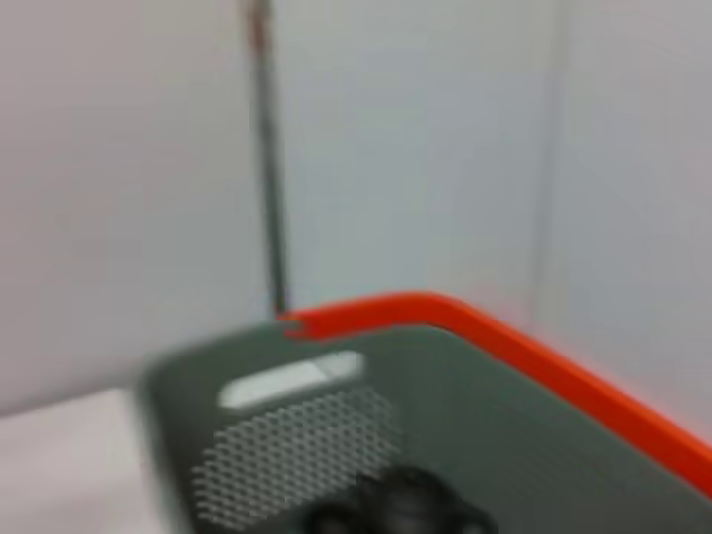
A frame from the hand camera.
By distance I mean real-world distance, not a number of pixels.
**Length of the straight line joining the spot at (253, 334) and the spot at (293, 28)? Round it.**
33 centimeters.

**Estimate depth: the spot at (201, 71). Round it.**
67 centimeters.

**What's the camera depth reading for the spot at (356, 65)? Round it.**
67 centimeters.

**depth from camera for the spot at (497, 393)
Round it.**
47 centimeters.

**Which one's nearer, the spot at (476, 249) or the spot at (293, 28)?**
The spot at (293, 28).

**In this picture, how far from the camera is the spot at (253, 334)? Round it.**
46 centimeters.

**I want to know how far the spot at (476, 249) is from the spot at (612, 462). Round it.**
45 centimeters.

